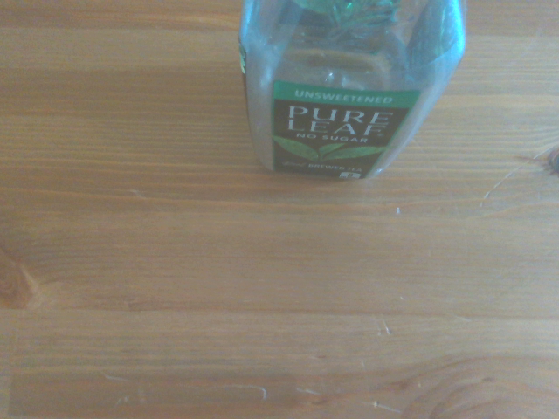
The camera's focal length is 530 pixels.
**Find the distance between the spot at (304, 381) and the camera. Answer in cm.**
23.3 centimeters

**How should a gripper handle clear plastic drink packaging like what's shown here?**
Grip it gently around the sides so the plastic doesn't get crushed.

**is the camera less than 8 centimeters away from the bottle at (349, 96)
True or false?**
false

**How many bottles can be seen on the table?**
One bottle

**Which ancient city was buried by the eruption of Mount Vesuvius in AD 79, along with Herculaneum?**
Pompeii

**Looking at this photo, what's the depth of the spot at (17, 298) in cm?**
24.0 centimeters

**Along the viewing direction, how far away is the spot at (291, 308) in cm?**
23.8 centimeters

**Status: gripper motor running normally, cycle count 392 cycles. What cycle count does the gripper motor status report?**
The reported count is 392 cycles.

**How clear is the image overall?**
It is a bit soft and hazy, but the large print on the label can still be read.

